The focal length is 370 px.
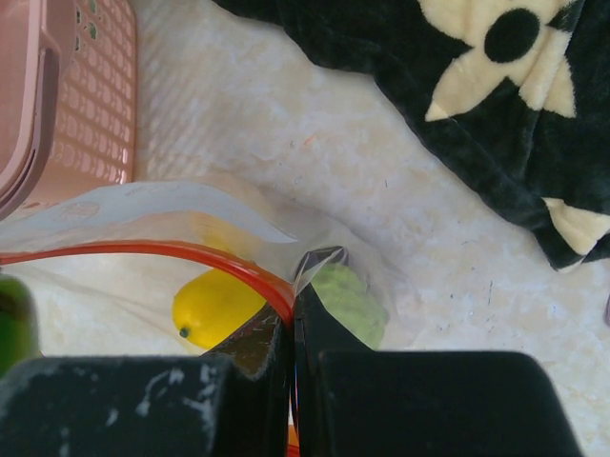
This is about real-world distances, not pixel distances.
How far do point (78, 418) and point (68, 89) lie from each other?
0.31 metres

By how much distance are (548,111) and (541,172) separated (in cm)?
5.4

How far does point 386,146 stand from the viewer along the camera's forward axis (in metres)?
0.39

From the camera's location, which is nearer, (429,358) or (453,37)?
(429,358)

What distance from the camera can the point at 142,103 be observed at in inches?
15.79

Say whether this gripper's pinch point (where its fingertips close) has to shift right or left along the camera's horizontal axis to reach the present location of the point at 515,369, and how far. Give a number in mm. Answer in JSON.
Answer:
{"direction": "right", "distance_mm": 23}

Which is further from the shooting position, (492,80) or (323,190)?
(323,190)

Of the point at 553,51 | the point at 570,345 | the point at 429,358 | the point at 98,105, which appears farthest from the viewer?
the point at 570,345

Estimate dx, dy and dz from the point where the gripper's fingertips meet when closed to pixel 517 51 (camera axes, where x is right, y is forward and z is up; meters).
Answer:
(0.147, 0.100, 0.141)

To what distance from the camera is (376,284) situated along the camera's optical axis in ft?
1.25

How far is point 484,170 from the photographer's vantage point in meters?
0.33

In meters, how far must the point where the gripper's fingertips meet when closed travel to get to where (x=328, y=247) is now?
0.24

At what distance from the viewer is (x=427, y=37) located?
27.4 cm

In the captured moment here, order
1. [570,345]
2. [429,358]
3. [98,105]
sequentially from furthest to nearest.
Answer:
[570,345] > [98,105] > [429,358]

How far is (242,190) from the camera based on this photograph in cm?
39.0

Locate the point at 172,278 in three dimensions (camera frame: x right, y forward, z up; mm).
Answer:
(-139, 392, -49)

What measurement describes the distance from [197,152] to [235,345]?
0.35 m

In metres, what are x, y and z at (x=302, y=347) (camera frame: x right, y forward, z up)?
(0.000, 0.080, -0.025)

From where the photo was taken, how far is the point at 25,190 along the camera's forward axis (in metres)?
0.23

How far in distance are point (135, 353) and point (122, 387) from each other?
1.346 feet

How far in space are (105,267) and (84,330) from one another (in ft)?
0.23

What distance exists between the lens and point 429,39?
27.4 cm

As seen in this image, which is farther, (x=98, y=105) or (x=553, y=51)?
(x=98, y=105)

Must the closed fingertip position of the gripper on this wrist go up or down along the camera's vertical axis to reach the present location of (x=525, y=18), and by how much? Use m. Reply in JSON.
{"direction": "up", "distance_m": 0.157}

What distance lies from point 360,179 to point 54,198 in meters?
0.27

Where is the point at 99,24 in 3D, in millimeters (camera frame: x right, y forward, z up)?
(-176, 317, 178)

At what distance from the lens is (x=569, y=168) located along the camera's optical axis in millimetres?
281
